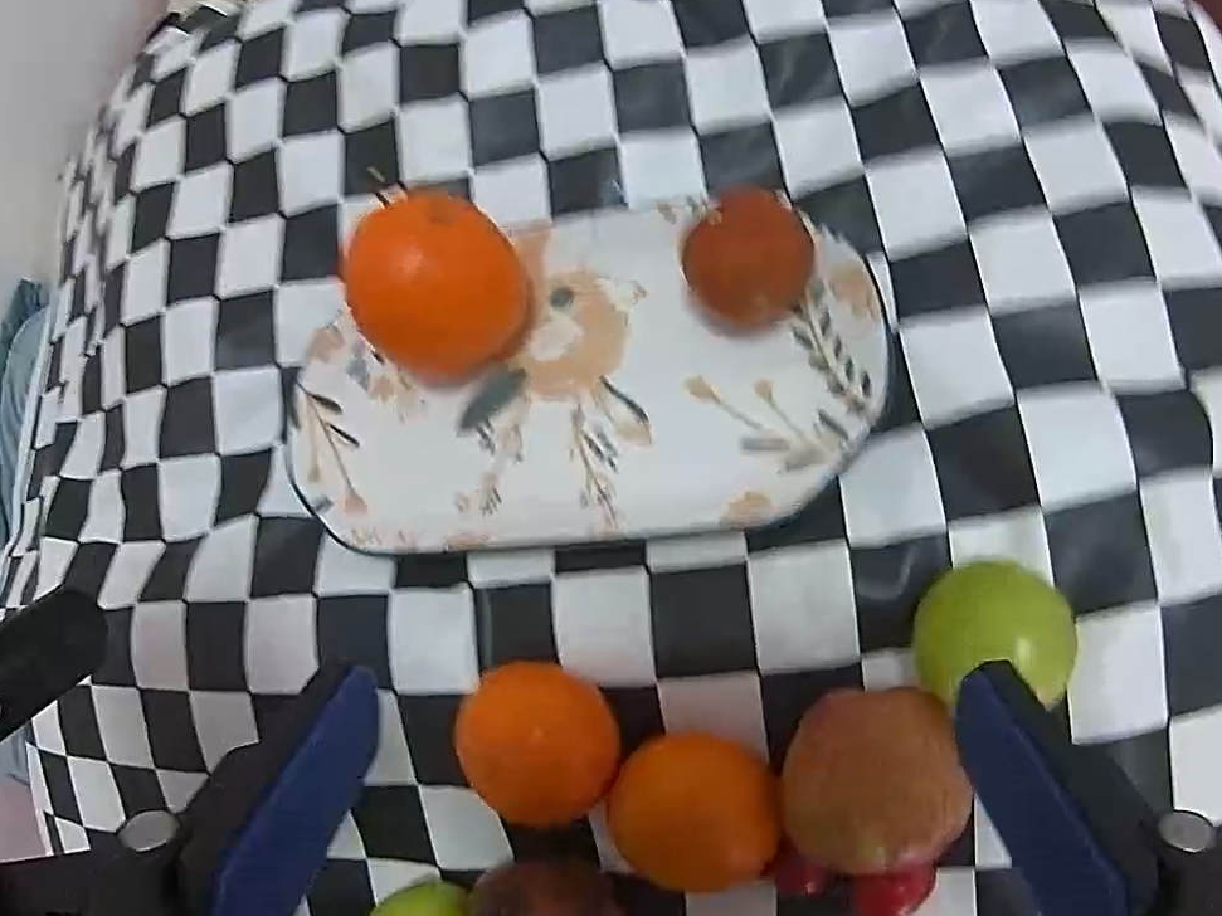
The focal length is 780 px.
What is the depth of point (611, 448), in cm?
33.2
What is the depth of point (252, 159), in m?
0.386
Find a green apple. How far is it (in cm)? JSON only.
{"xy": [980, 612], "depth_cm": 23.1}
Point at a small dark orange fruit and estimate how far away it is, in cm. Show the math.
Location: (749, 254)
Edge pixels: (703, 306), (796, 213)
Apparent size = sqrt((796 - 703)^2 + (306 - 213)^2) = 132 px
Real size ≈ 5.5 cm
Depth = focal length * real size / apparent size = 780 * 5.5 / 132 = 32.5 cm
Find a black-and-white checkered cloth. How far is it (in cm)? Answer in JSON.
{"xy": [855, 10], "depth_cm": 34.4}
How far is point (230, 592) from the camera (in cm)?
32.9
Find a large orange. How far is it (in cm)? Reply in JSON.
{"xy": [694, 817], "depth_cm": 24.4}
